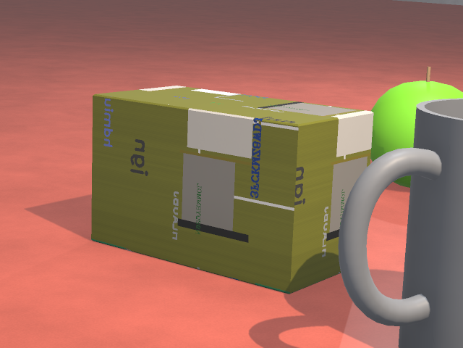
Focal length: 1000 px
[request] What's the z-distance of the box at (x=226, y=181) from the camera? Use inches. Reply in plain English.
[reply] It's roughly 18 in from the lens.
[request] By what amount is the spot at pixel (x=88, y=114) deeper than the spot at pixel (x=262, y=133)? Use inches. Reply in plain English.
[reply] Around 20 in deeper.
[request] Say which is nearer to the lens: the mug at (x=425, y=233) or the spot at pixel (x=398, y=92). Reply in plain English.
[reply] The mug at (x=425, y=233), it seems.
